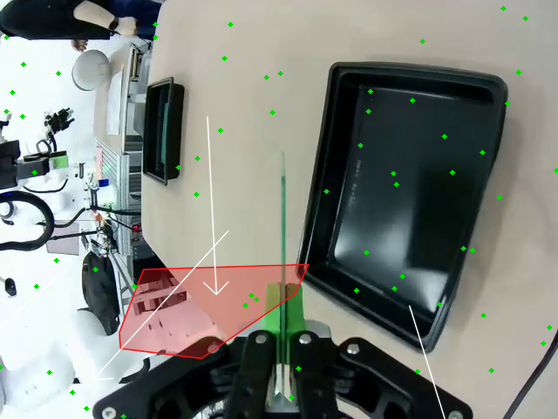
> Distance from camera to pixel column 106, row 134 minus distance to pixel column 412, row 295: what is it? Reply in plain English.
About 153.7 cm.
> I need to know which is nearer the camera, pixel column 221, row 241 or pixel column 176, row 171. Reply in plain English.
Pixel column 221, row 241 is closer to the camera.
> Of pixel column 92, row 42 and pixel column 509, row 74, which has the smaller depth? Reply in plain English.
The nearer one is pixel column 509, row 74.
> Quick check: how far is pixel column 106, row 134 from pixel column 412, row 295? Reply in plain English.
Straight line: 205.2 cm.
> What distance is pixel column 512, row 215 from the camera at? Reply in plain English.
It's about 16.6 cm away.
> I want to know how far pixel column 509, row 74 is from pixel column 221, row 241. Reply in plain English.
approx 40.3 cm
